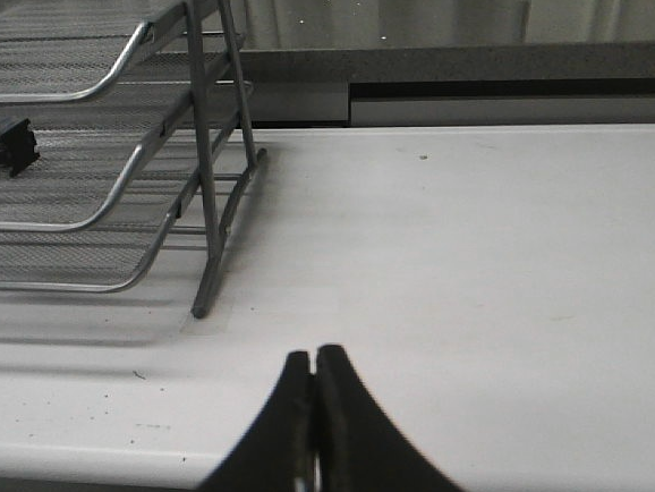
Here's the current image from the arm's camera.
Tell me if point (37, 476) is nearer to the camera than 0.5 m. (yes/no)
Yes
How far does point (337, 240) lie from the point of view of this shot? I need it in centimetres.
Its depth is about 47.0 cm.
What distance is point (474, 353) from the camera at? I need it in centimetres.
Point (474, 353) sits about 35.4 cm away.
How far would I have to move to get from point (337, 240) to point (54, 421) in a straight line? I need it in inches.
My estimate is 9.7 in.
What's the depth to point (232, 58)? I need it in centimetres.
The depth is 48.6 cm.
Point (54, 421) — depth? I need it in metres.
Maybe 0.319 m.
